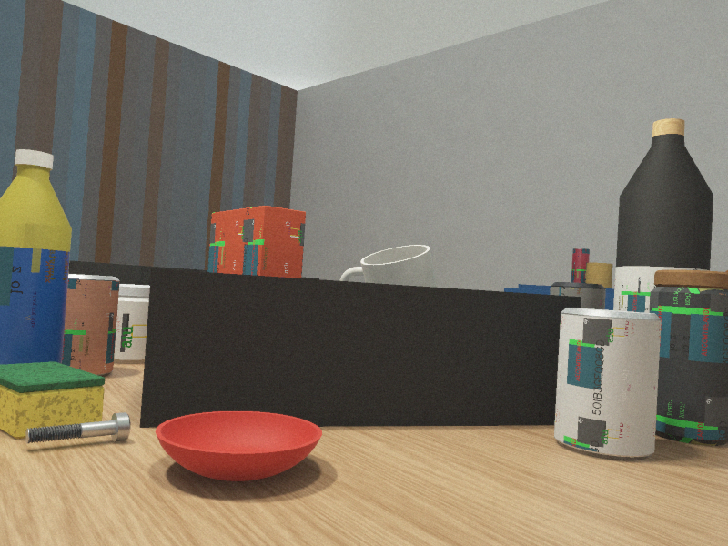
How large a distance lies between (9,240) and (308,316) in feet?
0.883

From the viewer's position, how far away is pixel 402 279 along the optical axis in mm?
611

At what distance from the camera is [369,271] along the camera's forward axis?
0.625m

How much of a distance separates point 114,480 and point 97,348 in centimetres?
32.7

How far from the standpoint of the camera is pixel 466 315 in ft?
1.656

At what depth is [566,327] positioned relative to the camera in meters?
0.454

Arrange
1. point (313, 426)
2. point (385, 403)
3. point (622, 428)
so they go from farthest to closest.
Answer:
point (385, 403) > point (622, 428) > point (313, 426)

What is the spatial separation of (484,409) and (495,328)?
7.2 cm

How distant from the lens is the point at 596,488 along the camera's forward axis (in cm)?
35.9

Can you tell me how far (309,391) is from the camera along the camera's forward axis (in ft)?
1.530

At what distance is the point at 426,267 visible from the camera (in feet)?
2.040

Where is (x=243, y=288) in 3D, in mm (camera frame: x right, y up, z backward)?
(-95, -13, -452)

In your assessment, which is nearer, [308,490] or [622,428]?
[308,490]

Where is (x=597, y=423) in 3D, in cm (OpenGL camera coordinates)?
(17.4, -11.2, -42.7)

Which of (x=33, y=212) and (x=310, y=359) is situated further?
(x=33, y=212)

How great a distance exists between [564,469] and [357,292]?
0.204 metres

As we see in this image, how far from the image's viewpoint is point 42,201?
51.4 cm
